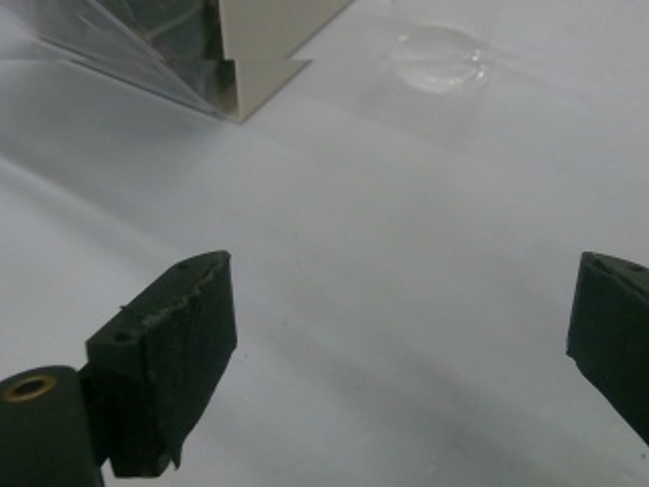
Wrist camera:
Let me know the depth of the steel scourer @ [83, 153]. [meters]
not visible
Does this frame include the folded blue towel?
no
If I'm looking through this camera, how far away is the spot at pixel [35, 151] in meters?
0.199 metres
